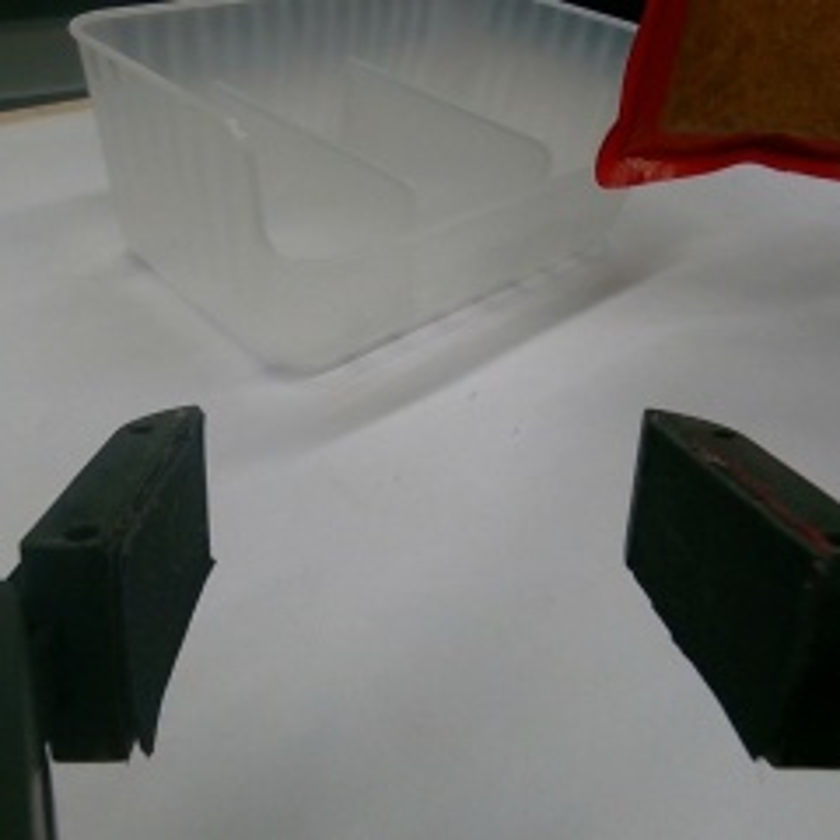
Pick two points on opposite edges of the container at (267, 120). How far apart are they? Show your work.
Actual size ~ 19.6 cm
Opposite edges: (113, 185), (589, 185)
Apparent size = 589 - 113 = 476 px
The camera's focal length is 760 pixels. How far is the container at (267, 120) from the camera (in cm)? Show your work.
Distance from the camera = focal length * actual size / apparent size = 760 * 19.6 / 476 = 31.3 cm
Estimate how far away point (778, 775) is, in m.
0.18
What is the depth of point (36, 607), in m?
0.07
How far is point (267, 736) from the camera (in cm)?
17.5
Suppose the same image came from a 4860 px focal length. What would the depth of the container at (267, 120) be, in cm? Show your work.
Distance from the camera = focal length * actual size / apparent size = 4860 * 19.6 / 476 = 200.1 cm
